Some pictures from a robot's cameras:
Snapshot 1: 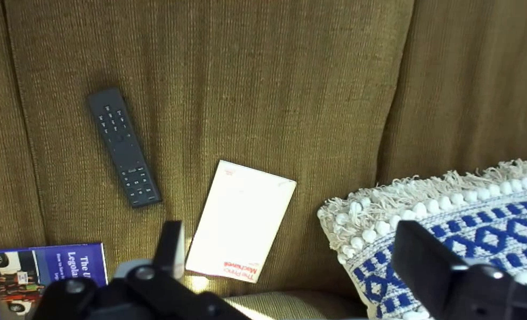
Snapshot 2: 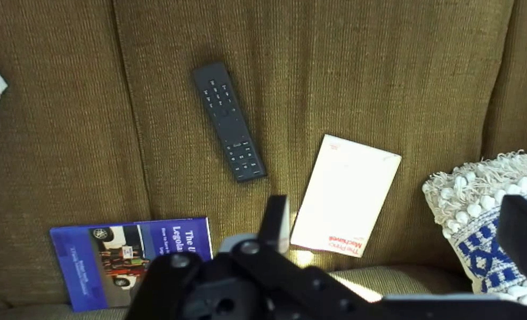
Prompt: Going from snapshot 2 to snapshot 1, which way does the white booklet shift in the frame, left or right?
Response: left

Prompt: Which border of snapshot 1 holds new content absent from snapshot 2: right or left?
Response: right

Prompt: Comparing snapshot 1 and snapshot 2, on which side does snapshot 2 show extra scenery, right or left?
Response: left

